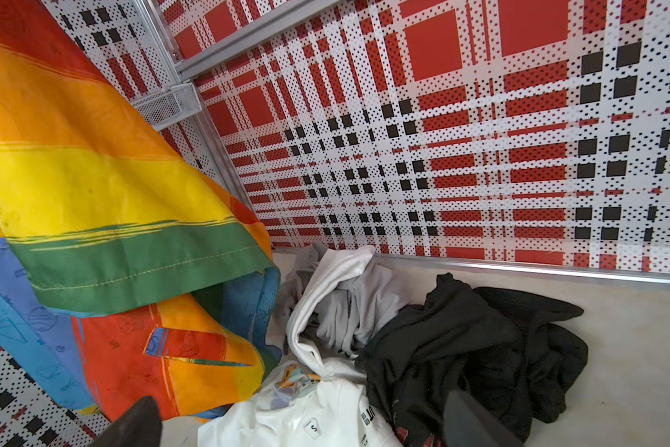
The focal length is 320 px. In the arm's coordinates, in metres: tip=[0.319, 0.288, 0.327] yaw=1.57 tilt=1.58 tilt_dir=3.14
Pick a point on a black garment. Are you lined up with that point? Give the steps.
Black garment: at (480, 341)
Spot straight below the gripper: below the image
Error right in the image: about 0.123 m
Error up in the image: about 0.198 m
Image right, in the arm's axes = (cos(yaw), sin(yaw)) = (cos(1.57), sin(1.57)) = (0.001, 1.000)
Image up, in the arm's axes = (-sin(yaw), cos(yaw)) = (-1.000, 0.001)
Move = error right * image right + error up * image up = 0.123 * (0.001, 1.000) + 0.198 * (-1.000, 0.001) = (-0.198, 0.123) m
Goal = tip + move = (0.319, 0.288) + (-0.198, 0.123) = (0.121, 0.411) m
Distance to move = sqrt((-0.198)^2 + 0.123^2) = 0.233 m
Lined up (within 0.02 m)? 0.233 >= 0.02, so no
